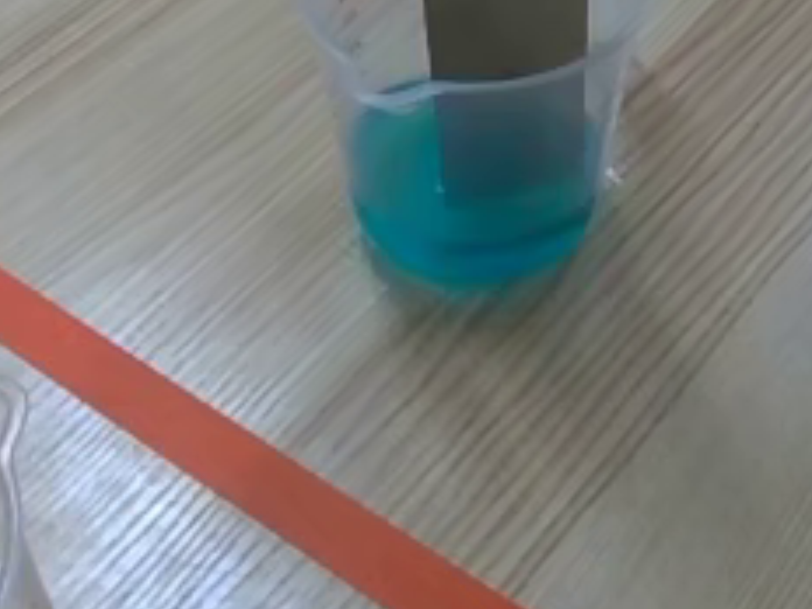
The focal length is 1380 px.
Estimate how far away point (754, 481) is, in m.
0.349
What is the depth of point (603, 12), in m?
0.381
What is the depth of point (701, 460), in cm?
35.4
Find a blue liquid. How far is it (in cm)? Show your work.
Location: (446, 236)
Edge pixels: (352, 181), (591, 218)
Span in the image = √((591 - 352)² + (218 - 181)²) = 242 px
Actual span ≈ 6.8 cm
Distance from the camera = focal length × actual span / span in the image = 1380 × 6.8 / 242 = 38.8 cm
